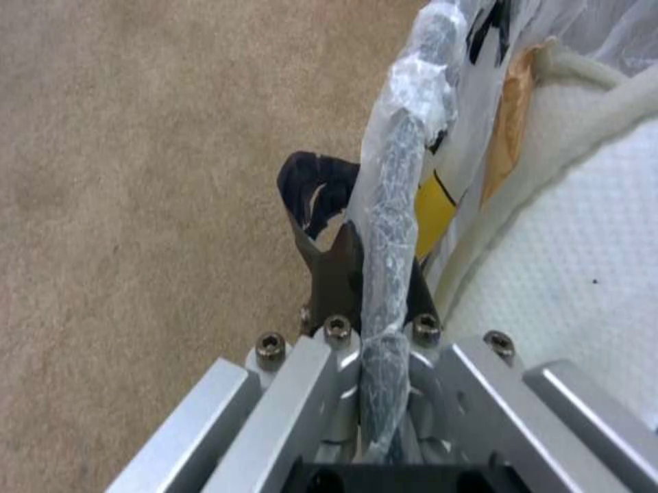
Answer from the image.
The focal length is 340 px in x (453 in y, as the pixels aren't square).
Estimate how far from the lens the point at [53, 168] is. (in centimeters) ~41.9cm
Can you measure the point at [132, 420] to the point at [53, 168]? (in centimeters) ~26.7cm
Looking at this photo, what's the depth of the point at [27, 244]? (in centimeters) ~39.0cm
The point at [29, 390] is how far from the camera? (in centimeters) ~34.8cm
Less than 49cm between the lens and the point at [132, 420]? yes
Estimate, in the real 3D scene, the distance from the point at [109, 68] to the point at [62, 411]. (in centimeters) ~34.3cm
